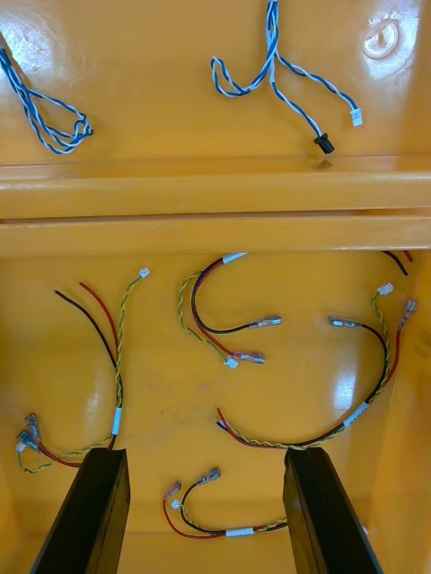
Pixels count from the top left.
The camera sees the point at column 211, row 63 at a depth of 179 mm.
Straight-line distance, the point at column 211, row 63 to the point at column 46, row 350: 202 mm.
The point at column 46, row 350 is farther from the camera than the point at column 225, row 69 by 65 mm.
